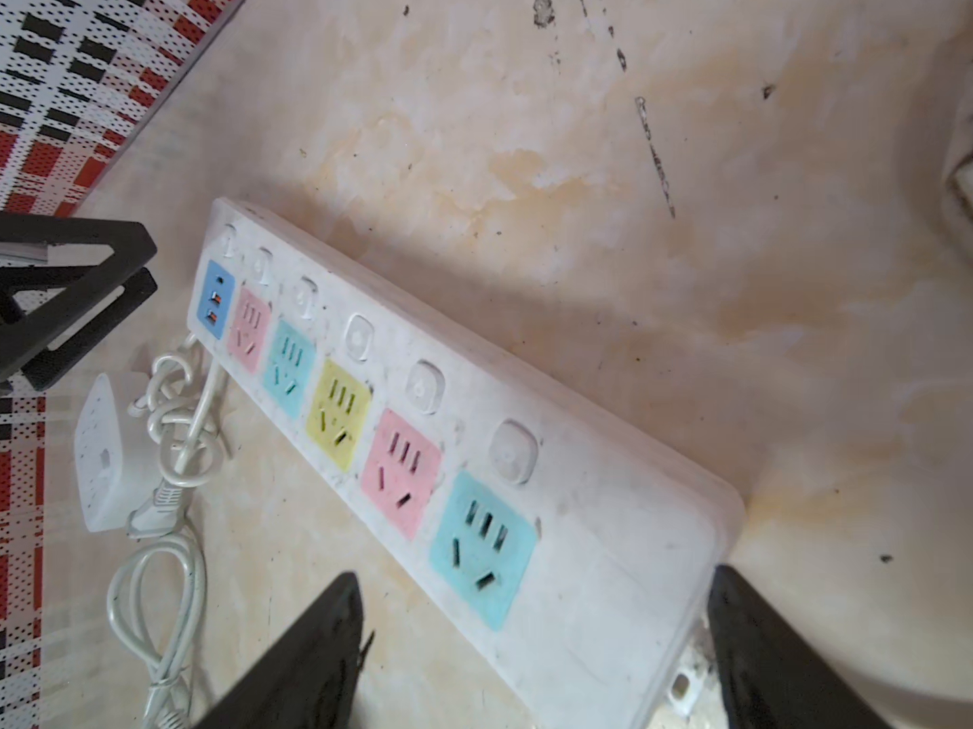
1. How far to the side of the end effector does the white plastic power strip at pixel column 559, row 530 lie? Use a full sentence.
The arm's lateral step to align the jaws with the white plastic power strip is 9 millimeters right.
